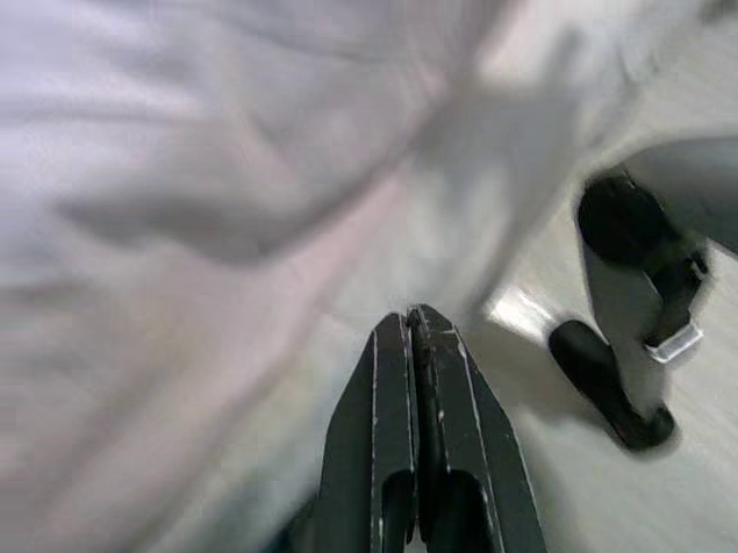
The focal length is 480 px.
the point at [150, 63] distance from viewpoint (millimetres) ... 107
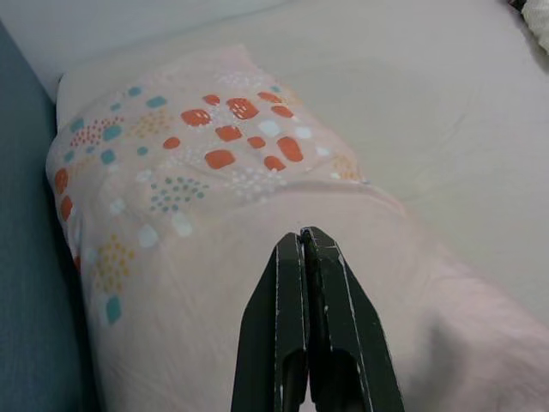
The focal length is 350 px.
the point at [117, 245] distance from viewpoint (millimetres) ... 336
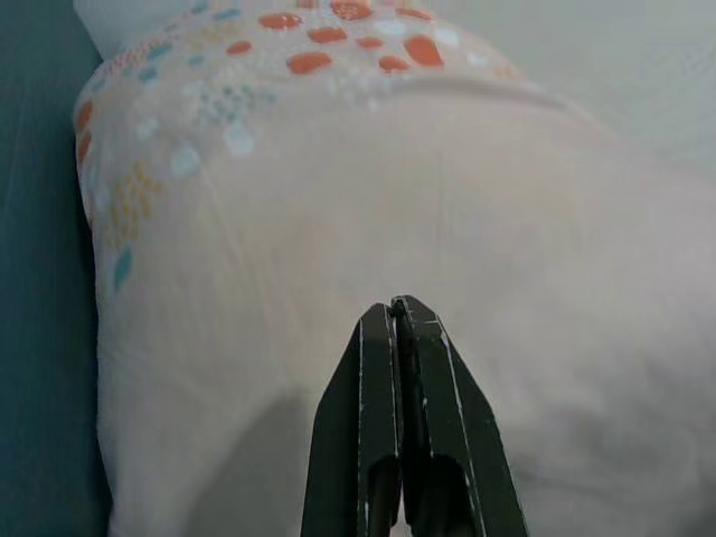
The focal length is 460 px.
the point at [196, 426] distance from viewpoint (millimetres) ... 182
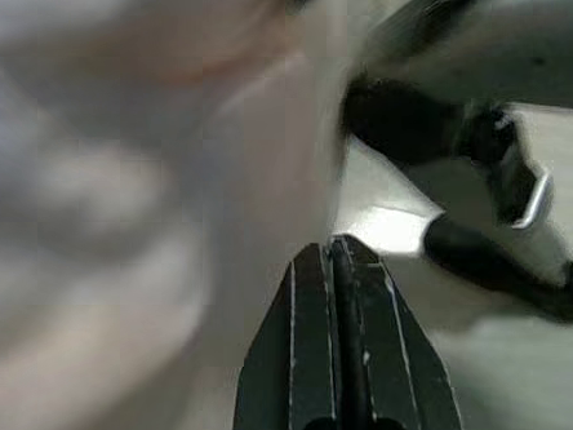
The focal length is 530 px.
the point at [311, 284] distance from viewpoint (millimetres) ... 87
